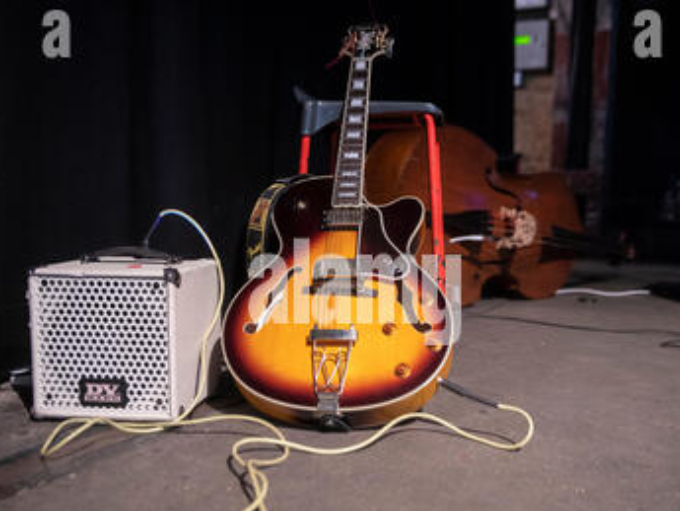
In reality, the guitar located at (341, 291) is 0.41 meters wide.
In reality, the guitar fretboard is 0.06 meters wide.
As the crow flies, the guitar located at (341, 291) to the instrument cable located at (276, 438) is 0.34 meters.
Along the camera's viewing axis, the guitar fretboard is 2.17 meters out.
